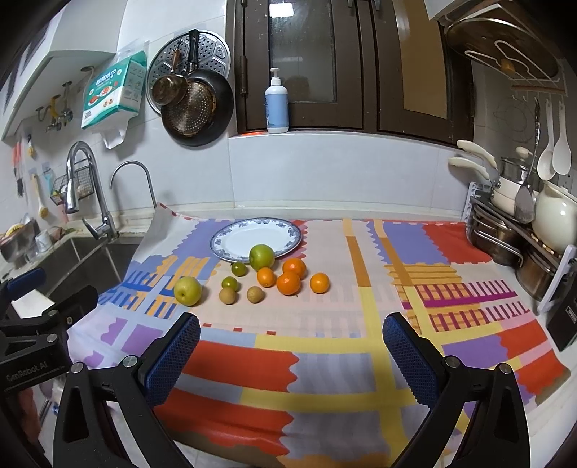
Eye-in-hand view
Does the green apple span less than 3 cm in width? Return a boolean.
=> False
I need the soap bottle at the yellow pear. Do I move it left or right in the picture?
=> Left
For reaching the soap bottle, does the yellow pear go up or down in the picture?
=> Up
From where the camera sits, is the soap bottle closer or farther than the yellow pear?
=> Farther
Seen from the camera, does the yellow pear appear farther or closer than the empty blue-rimmed white plate @ x=256, y=238?
=> Closer
If someone slid the empty blue-rimmed white plate @ x=256, y=238 over to the soap bottle, would it travel up or down in the frame?
=> Up
